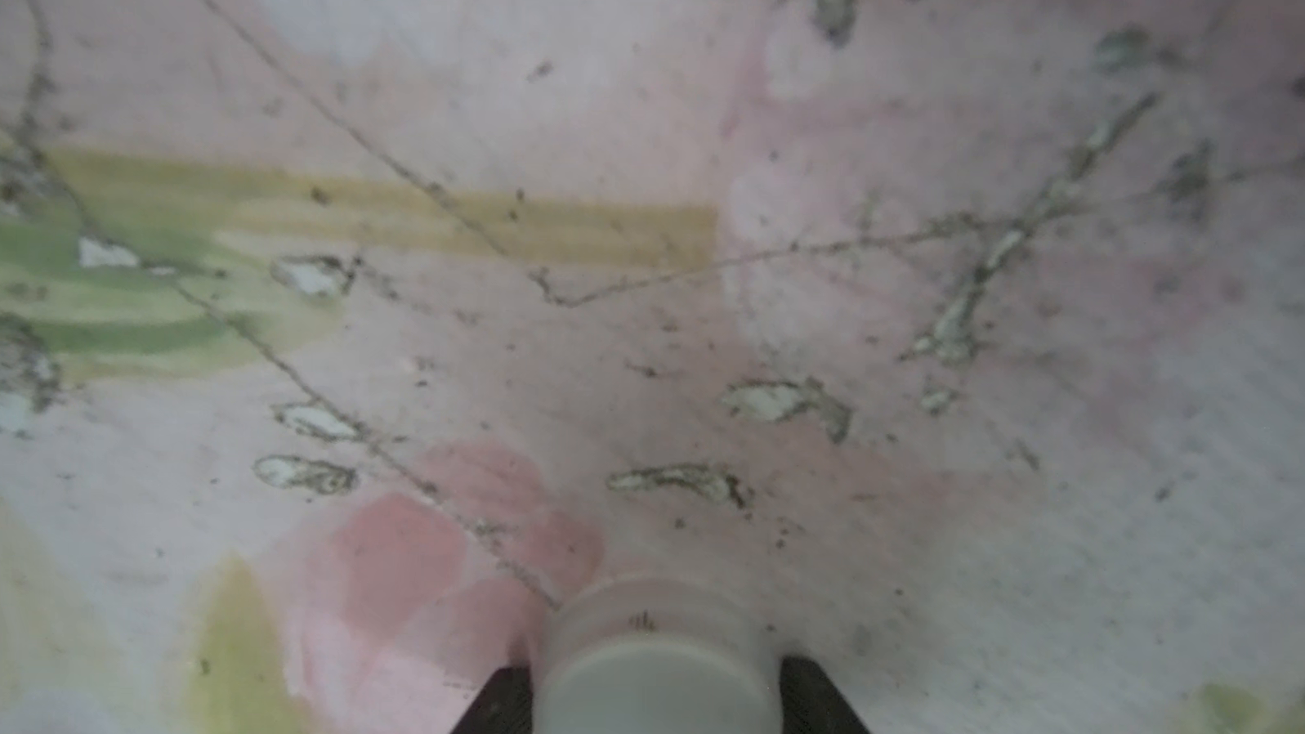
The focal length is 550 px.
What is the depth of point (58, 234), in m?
0.072
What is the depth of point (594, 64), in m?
0.062
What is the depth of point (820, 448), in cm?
7.9
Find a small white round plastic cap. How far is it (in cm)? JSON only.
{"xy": [659, 706], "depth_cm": 8.2}
